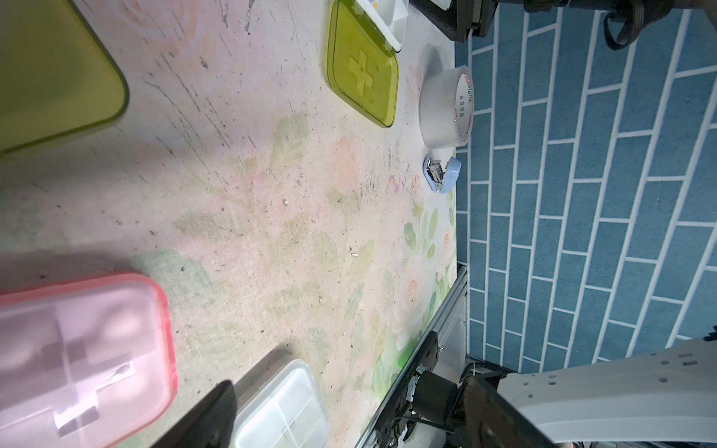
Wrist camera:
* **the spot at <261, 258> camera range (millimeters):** 179
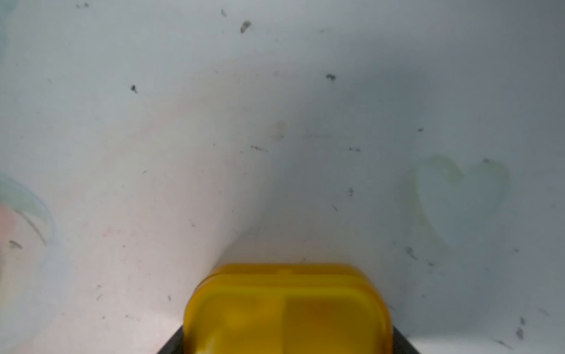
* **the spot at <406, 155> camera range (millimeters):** 92
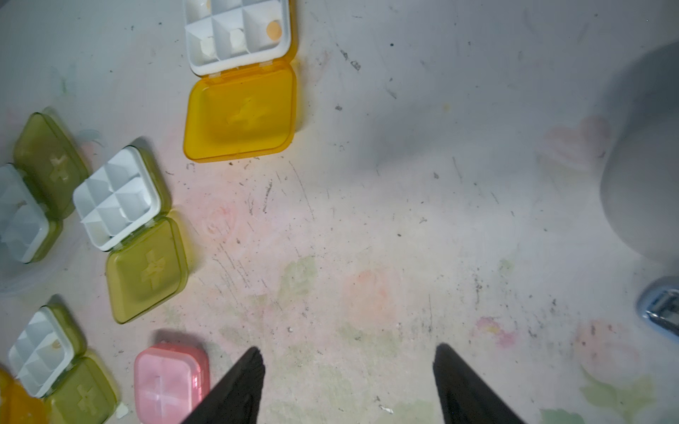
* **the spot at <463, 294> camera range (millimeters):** 179
